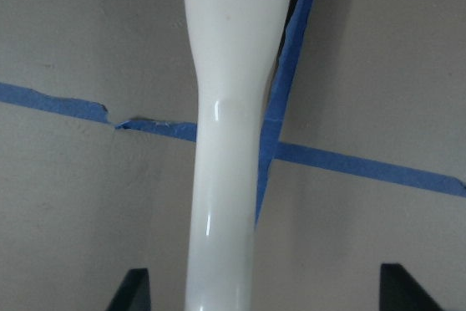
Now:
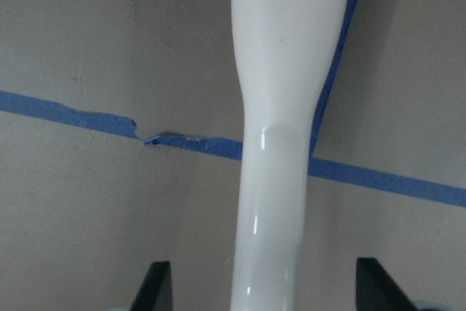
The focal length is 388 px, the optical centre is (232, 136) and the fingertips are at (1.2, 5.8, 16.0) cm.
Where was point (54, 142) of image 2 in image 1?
[29, 127]
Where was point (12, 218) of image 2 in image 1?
out of view
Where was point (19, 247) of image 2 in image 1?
out of view
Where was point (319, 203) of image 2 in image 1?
[287, 187]
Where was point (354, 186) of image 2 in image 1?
[320, 170]
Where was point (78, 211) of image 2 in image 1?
[53, 196]
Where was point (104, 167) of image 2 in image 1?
[78, 152]
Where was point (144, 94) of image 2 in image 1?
[115, 79]
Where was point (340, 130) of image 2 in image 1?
[305, 114]
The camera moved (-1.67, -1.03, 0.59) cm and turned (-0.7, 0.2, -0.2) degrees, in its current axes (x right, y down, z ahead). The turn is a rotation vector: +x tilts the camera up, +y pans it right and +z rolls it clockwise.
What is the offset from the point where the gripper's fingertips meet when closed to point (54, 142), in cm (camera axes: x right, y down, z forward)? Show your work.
In image 1: (29, 127)
Lens distortion: small
Corrected for the turn = (29, 127) rotated by (0.7, -0.2, 0.2) degrees = (27, 122)
Disparity in x = 27 - 54 = -27 px
Pixels from centre = 27 - 232 = -205 px
Depth = (focal length * move right - pixels from centre * move ahead) / disparity = (388 * (-1.67) - (-205) * 0.59) / (-27) = (-647.96 - (-120.95)) / (-27) = -527.01 / (-27) = 19.5 cm
Right of the camera = (x - centre x) * depth / focal length = (54 - 232) * 19.5 / 388 = -8.9 cm
Down from the camera = (y - centre y) * depth / focal length = (142 - 136) * 19.5 / 388 = 0.3 cm
From the fingertips = (right, down, depth) - fingertips = (-8.9, 0.3, 19.5) - (1.2, 5.8, 16.0) = (-10.1, -5.5, 3.5) cm
Between the fingers? no
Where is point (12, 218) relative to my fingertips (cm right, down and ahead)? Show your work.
In image 1: out of view, so can't triangulate
Depth ~ 20.7 cm
Right of the camera = (x - centre x) * depth / focal length = (12 - 232) * 20.7 / 388 = -11.7 cm
Down from the camera = (y - centre y) * depth / focal length = (218 - 136) * 20.7 / 388 = 4.4 cm
From the fingertips = (right, down, depth) - fingertips = (-11.7, 4.4, 20.7) - (1.2, 5.8, 16.0) = (-12.9, -1.4, 4.7) cm
Between the fingers? no
